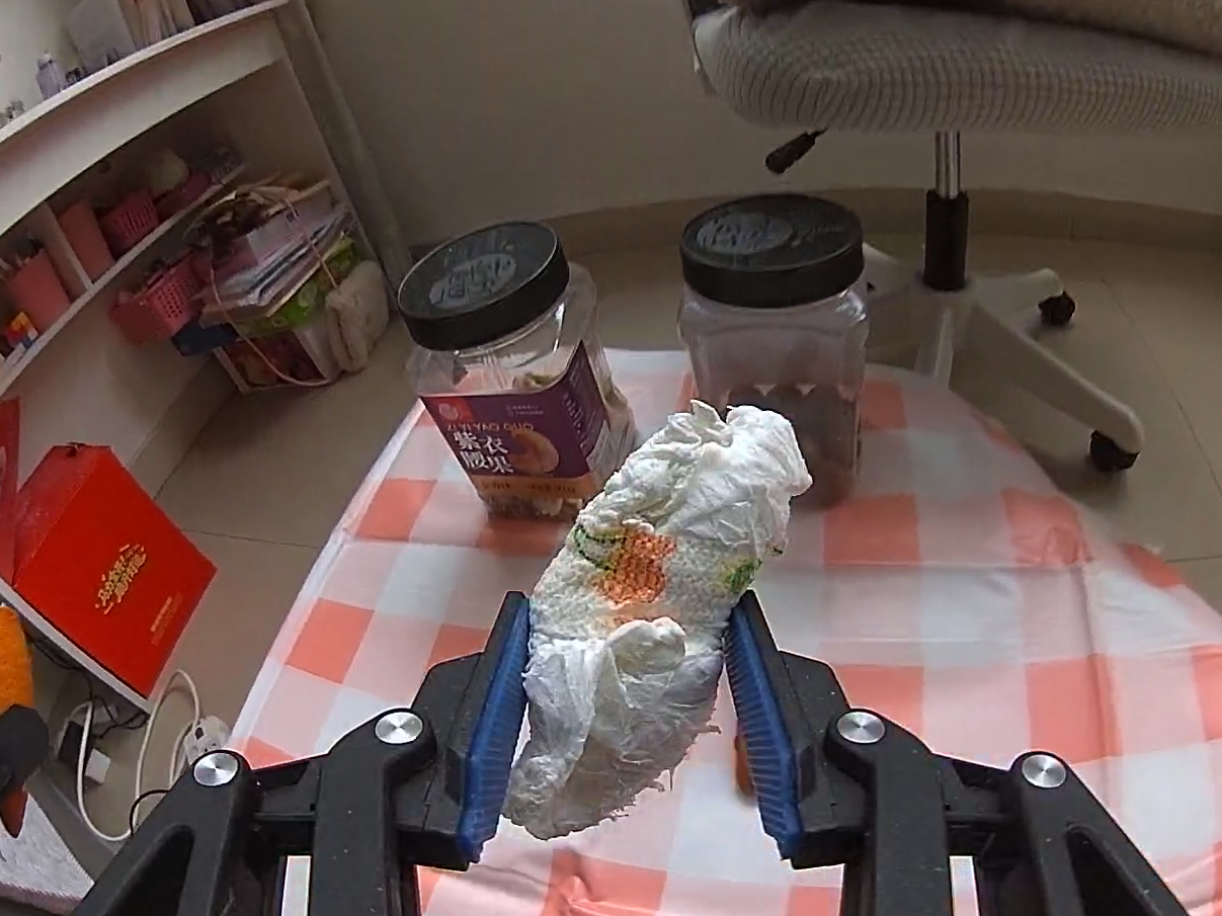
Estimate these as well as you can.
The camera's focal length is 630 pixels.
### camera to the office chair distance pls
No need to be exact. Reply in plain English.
From where the picture was taken, the office chair is about 10 inches away.

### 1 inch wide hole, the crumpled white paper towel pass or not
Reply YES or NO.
NO

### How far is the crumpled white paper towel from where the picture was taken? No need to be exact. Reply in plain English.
The crumpled white paper towel has a depth from the camera of 4 inches.

